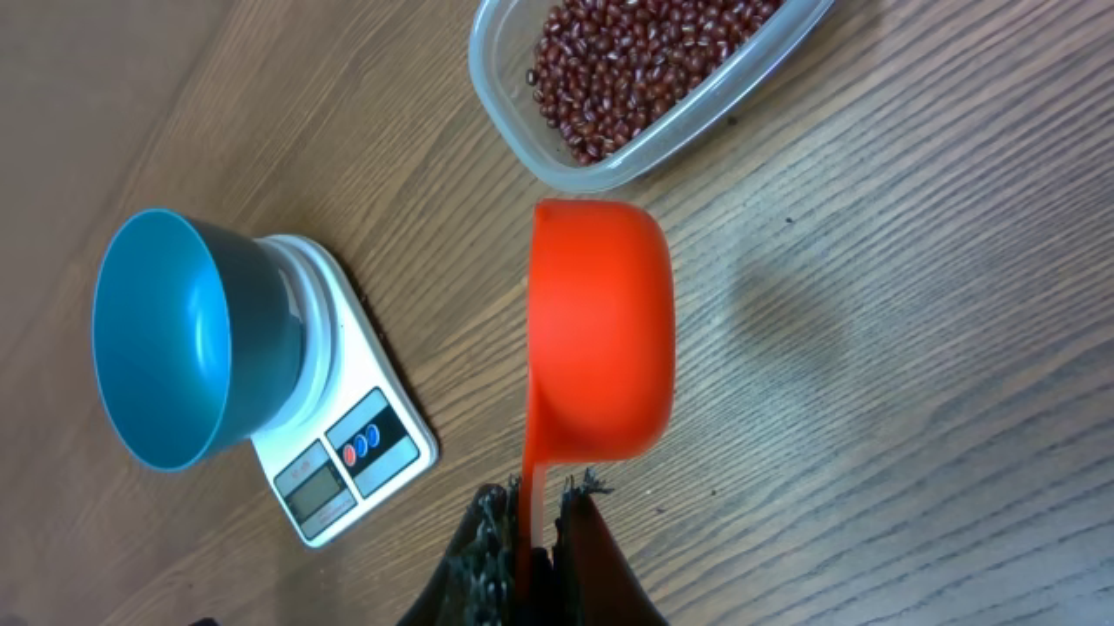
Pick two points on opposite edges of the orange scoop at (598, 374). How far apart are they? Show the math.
True size ≈ 2.4 cm
Opposite edges: (530, 372), (672, 377)
Apparent size = √((672 - 530)² + (377 - 372)²) = 142 px
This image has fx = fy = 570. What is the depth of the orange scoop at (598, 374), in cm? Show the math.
Distance from the camera = focal length × true size / apparent size = 570 × 2.4 / 142 = 9.6 cm
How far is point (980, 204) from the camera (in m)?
0.231
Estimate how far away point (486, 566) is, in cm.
6.5
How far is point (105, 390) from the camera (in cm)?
39.0
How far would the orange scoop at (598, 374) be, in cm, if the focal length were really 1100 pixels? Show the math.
Distance from the camera = focal length × true size / apparent size = 1100 × 2.4 / 142 = 18.6 cm
